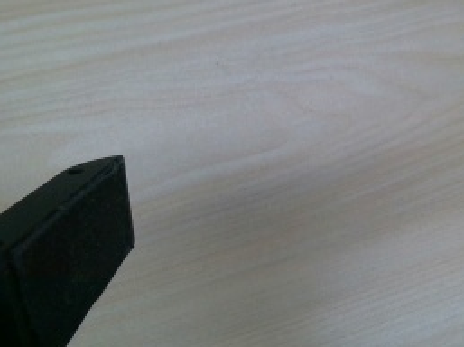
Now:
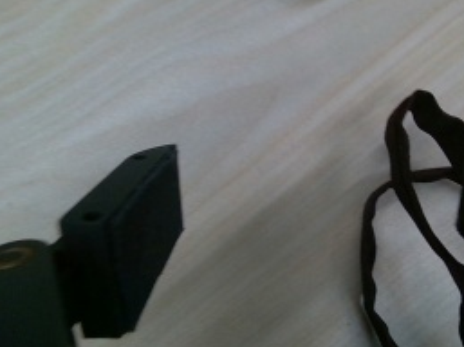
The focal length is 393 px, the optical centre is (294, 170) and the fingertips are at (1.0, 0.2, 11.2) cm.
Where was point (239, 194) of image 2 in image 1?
out of view
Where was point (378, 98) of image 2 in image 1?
out of view
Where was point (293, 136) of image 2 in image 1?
out of view
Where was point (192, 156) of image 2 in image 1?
[453, 89]
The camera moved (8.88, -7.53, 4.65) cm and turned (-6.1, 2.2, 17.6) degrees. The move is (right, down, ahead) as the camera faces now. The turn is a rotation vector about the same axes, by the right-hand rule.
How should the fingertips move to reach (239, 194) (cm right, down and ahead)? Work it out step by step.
In image 1: out of view, so can't triangulate
Depth ≈ 13.8 cm
Right of the camera = (x − centre x) × depth / focal length = (239 − 294) × 13.8 / 393 = -1.9 cm
Down from the camera = (y − centre y) × depth / focal length = (194 − 170) × 13.8 / 393 = 0.8 cm
From the fingertips = (right, down, depth) − fingertips = (-1.9, 0.8, 13.8) − (1.0, 0.2, 11.2) = (-2.9, 0.6, 2.6) cm
Between the fingers? no
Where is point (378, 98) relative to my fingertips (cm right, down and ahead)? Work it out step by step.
In image 1: out of view, so can't triangulate
Depth ≈ 14.8 cm
Right of the camera = (x − centre x) × depth / focal length = (378 − 294) × 14.8 / 393 = 3.2 cm
Down from the camera = (y − centre y) × depth / focal length = (98 − 170) × 14.8 / 393 = -2.7 cm
From the fingertips = (right, down, depth) − fingertips = (3.2, -2.7, 14.8) − (1.0, 0.2, 11.2) = (2.2, -2.9, 3.6) cm
Between the fingers? no
